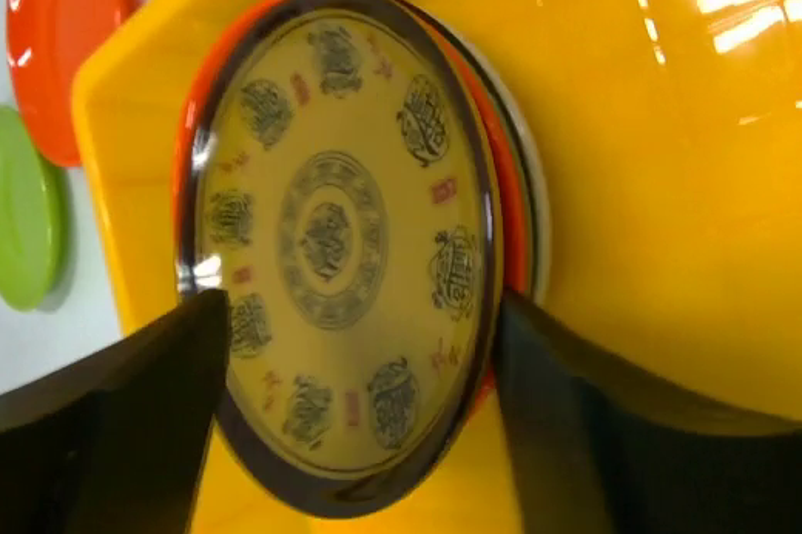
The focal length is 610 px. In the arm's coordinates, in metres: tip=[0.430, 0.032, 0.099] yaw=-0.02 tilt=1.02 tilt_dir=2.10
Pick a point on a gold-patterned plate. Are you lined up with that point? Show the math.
Gold-patterned plate: pixel (338, 233)
Where the gripper would land if it went straight down: (406, 288)
Error right in the picture ~ -0.025 m
Error up in the picture ~ 0.013 m
Picture right, in the arm's axes = (cos(yaw), sin(yaw)) = (cos(-0.02), sin(-0.02)) = (1.000, -0.020)
Picture up, in the arm's axes = (-sin(yaw), cos(yaw)) = (0.020, 1.000)
Move = error right * picture right + error up * picture up = -0.025 * (1.000, -0.020) + 0.013 * (0.020, 1.000) = (-0.025, 0.013) m
Goal = tip + move = (0.430, 0.032) + (-0.025, 0.013) = (0.405, 0.045) m
Length of the move = sqrt((-0.025)**2 + 0.013**2) = 0.028 m
Lined up (within 0.02 m)? 0.028 >= 0.02, so no
